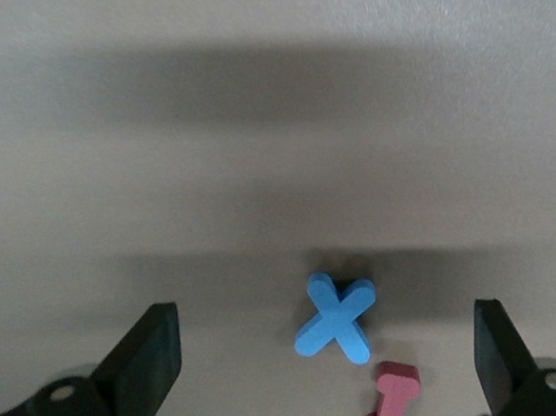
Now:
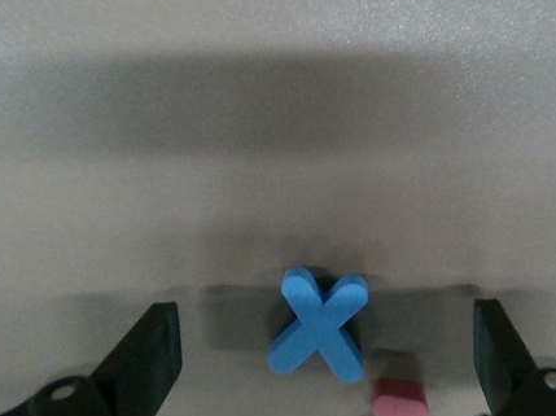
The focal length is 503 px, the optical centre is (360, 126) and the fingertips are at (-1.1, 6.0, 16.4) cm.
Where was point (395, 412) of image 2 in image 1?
[395, 388]
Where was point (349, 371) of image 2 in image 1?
[359, 354]
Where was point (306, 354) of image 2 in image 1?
[325, 341]
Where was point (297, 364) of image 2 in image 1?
[318, 349]
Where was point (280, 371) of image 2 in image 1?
[304, 354]
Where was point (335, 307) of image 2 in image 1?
[349, 305]
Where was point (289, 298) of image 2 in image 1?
[313, 297]
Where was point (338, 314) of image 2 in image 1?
[352, 310]
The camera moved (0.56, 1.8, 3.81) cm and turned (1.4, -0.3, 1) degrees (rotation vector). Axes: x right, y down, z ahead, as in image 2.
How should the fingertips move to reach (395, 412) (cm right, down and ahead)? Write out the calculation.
Same point in image 1: (395, 388)
Lens distortion: small
Corrected for the turn = (395, 388) rotated by (-1.4, 0.3, -1) degrees = (403, 403)
Shift in y = 403 - 412 = -9 px, too small to triangulate
Depth by eye ≈ 15.1 cm
Right of the camera = (x - centre x) × depth / focal length = (395 - 360) × 15.1 / 503 = 1.1 cm
Down from the camera = (y - centre y) × depth / focal length = (412 - 126) × 15.1 / 503 = 8.6 cm
Offset = (right, down, depth) - fingertips = (1.1, 8.6, 15.1) - (-1.1, 6.0, 16.4) = (2.2, 2.6, -1.3) cm
Would closing now pinch that exact spot? no
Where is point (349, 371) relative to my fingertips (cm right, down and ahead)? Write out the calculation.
Same point in image 1: (359, 354)
Lens distortion: small
Corrected for the turn = (359, 354) rotated by (-1.4, 0.3, -1) degrees = (366, 369)
Shift in x = 366 - 349 = 17 px
Pixels from centre = 366 - 360 = 6 px
Depth = (focal length × move right - pixels from centre × move ahead) / shift = (503 × 0.56 - 6 × 3.81) / 17 = (281.68 - 22.86) / 17 = 258.82 / 17 = 15.2 cm
Right of the camera = (x - centre x) × depth / focal length = (349 - 360) × 15.2 / 503 = -0.3 cm
Down from the camera = (y - centre y) × depth / focal length = (371 - 126) × 15.2 / 503 = 7.4 cm
Offset = (right, down, depth) - fingertips = (-0.3, 7.4, 15.2) - (-1.1, 6.0, 16.4) = (0.8, 1.4, -1.2) cm
Would closing now pinch that exact spot? maybe
